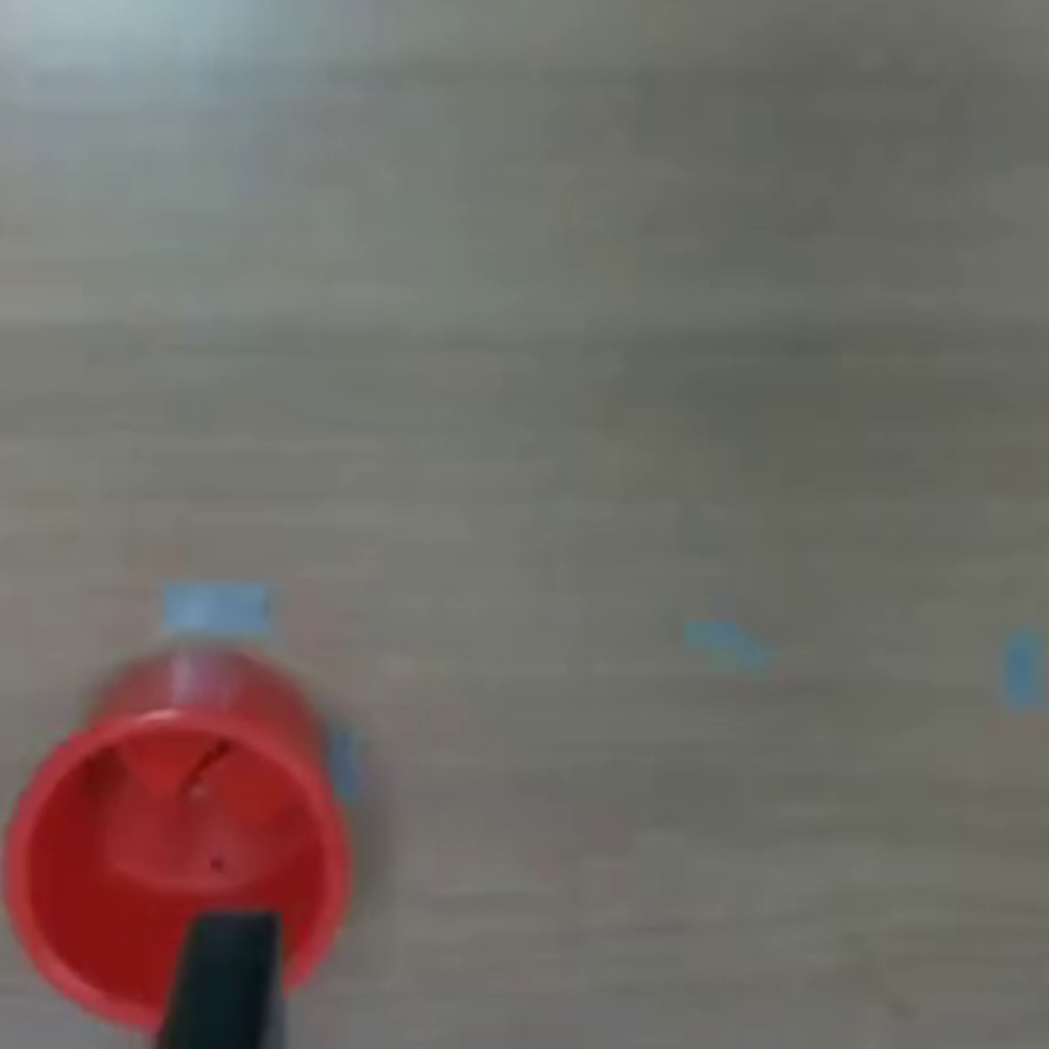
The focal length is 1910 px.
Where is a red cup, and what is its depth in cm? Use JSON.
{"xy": [186, 805], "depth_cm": 59.9}
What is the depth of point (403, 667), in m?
0.601
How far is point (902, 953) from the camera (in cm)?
62.4
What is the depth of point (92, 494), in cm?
58.8
